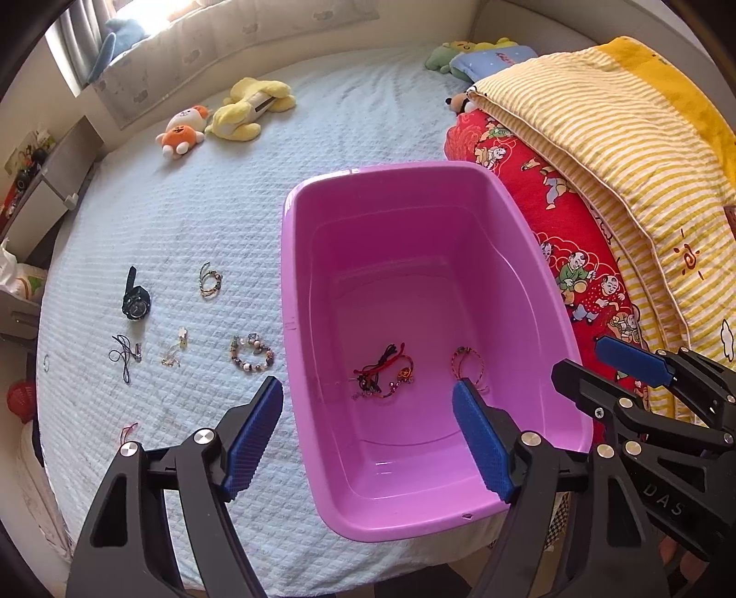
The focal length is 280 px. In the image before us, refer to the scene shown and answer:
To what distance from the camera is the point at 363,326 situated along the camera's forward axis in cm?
41.4

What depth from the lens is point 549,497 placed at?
50 mm

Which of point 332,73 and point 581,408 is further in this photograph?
point 332,73

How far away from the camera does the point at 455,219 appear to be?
1.190 feet

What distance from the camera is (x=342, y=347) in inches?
15.78

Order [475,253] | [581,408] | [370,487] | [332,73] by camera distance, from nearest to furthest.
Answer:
[581,408]
[370,487]
[475,253]
[332,73]

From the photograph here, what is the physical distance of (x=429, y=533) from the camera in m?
0.162

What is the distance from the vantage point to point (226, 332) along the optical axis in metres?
0.416

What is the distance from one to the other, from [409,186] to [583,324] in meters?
0.253

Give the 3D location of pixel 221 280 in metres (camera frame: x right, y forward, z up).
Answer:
(-0.259, 0.450, 0.049)

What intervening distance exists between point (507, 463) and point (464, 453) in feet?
1.067

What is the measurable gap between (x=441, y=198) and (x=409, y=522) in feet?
1.144

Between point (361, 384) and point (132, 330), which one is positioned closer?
point (361, 384)

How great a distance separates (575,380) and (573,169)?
0.266 m

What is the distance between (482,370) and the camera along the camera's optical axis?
0.377 metres

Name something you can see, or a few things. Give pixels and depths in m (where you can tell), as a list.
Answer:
- beaded bracelet (252, 353)
- bed (184, 207): 0.518 m
- pink bin (295, 285): 0.239 m

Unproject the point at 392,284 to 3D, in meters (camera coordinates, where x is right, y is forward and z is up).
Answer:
(0.037, 0.438, 0.037)

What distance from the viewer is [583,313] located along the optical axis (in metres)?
0.237
